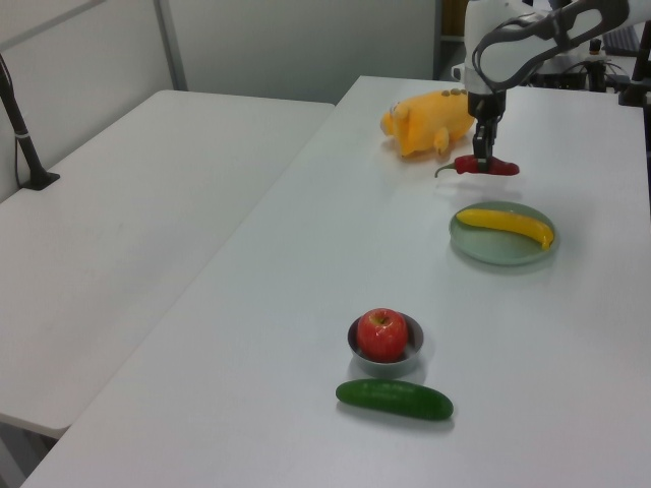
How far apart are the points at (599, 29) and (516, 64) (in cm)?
13.6
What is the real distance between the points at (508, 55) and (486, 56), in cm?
3.8
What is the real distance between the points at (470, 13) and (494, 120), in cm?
23.7
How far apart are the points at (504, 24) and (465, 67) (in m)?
0.110
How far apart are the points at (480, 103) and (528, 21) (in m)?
0.190
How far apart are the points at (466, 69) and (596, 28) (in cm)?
29.2
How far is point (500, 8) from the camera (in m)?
1.106
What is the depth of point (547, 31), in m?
0.981
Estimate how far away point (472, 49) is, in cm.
116.2
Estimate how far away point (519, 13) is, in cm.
109.7
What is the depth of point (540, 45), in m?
0.997
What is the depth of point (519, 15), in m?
1.097
